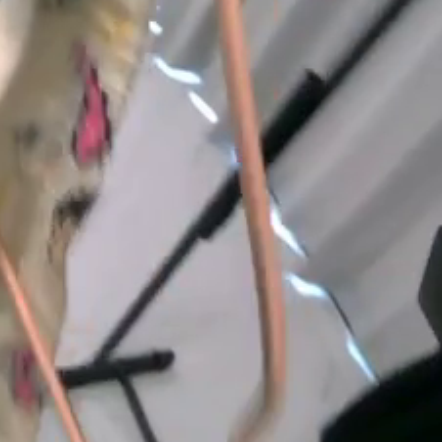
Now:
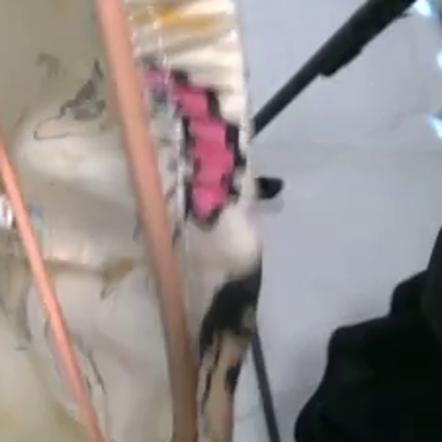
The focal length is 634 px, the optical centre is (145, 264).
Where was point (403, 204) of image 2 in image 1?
[284, 357]
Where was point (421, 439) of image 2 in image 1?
out of view
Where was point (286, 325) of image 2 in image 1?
out of view
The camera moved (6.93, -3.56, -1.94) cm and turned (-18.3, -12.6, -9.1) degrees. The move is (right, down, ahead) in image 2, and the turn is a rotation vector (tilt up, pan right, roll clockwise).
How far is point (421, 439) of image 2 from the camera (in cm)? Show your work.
Same point in image 1: out of view, so can't triangulate
Estimated depth: about 60.2 cm
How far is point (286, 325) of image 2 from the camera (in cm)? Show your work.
Same point in image 1: out of view, so can't triangulate
Estimated depth: about 127.7 cm
